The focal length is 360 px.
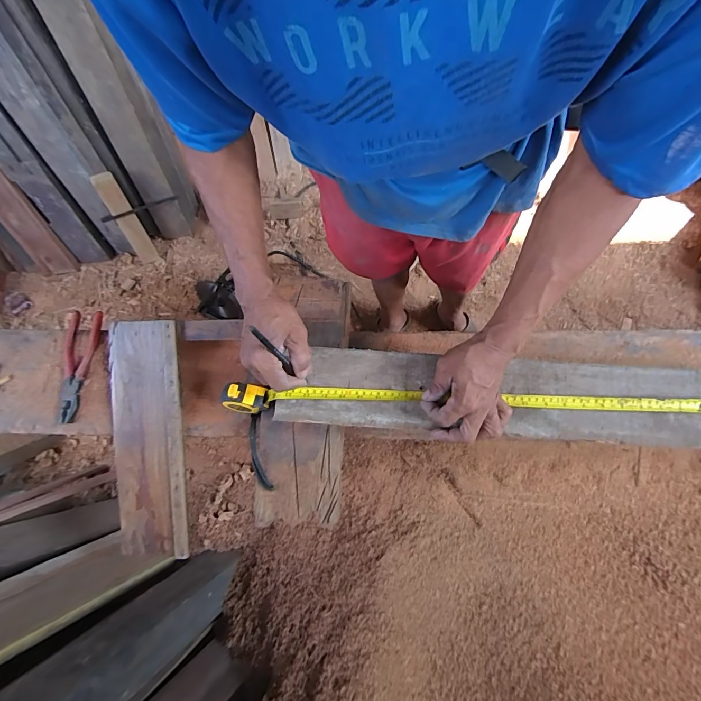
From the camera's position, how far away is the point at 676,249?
126.0 centimetres

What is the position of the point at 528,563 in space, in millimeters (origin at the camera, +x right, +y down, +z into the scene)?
(324, 386, 658)

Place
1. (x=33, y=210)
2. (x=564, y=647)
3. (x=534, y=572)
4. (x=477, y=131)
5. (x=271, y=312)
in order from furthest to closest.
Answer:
(x=33, y=210), (x=534, y=572), (x=564, y=647), (x=271, y=312), (x=477, y=131)

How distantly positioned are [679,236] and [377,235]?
127.4 centimetres

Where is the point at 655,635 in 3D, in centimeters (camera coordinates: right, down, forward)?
(48.3, 45.1, 57.5)

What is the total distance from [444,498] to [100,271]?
137.3cm

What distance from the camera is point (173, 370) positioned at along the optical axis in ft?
1.879

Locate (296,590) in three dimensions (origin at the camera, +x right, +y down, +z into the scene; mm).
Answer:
(-109, 481, 728)

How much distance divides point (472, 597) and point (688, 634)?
0.321 m

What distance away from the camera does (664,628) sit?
577 mm

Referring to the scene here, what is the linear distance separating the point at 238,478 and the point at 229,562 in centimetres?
18.1

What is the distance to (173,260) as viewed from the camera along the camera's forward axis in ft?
4.373

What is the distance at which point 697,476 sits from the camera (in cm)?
71.5

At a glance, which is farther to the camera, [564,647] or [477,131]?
[564,647]

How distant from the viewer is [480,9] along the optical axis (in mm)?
207

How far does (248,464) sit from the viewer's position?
91.4 cm

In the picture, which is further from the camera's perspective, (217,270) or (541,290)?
(217,270)

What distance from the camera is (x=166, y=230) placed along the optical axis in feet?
4.374

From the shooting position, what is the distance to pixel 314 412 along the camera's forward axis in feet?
1.663

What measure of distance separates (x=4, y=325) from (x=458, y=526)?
1.503 metres

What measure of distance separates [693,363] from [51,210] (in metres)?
1.655

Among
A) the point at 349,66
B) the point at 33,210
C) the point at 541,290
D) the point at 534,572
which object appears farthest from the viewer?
the point at 33,210

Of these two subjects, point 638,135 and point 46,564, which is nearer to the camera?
point 638,135
